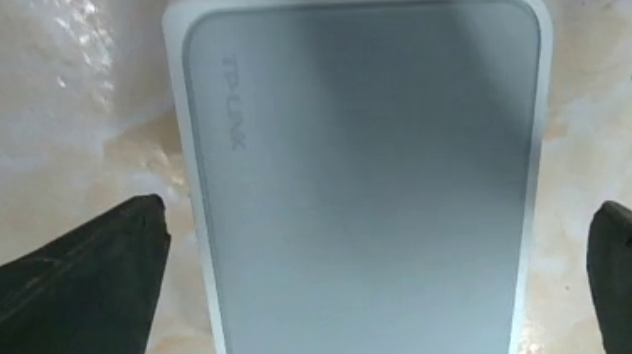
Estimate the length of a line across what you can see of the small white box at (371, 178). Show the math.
Physical span ≈ 6.8 cm
Opposite edges: (192, 190), (535, 168)
Apparent span = √((535 − 192)² + (190 − 168)²) = 344 px
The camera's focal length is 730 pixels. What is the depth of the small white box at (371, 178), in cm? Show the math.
Distance from the camera = focal length × physical span ÷ apparent span = 730 × 6.8 ÷ 344 = 14.4 cm
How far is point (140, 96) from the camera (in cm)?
15.5
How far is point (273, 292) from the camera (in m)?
0.154
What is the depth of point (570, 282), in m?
0.193
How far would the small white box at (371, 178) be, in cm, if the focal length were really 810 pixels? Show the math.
Distance from the camera = focal length × physical span ÷ apparent span = 810 × 6.8 ÷ 344 = 16.0 cm
